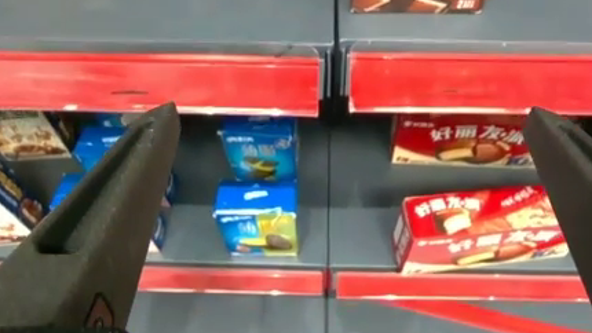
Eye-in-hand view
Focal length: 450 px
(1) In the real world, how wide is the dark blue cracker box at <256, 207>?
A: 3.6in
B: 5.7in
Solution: A
